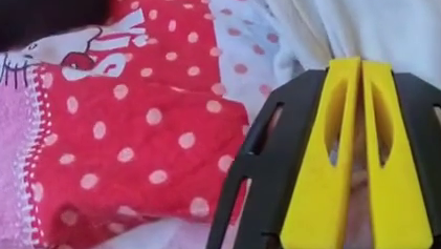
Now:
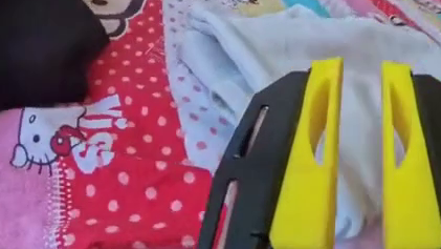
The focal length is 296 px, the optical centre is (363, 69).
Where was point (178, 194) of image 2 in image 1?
[195, 127]
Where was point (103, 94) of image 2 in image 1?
[125, 10]
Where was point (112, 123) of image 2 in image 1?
[130, 41]
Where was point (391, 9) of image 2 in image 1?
out of view
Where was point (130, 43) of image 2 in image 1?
out of view
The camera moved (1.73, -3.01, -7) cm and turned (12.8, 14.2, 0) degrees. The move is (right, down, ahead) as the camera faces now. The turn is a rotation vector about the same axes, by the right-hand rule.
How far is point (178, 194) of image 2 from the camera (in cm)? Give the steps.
In image 1: (195, 127)
Lens distortion: too large to triangulate
Depth ≈ 15.6 cm
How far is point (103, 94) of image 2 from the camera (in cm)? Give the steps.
In image 1: (125, 10)
Lens distortion: too large to triangulate
Depth ≈ 20.3 cm
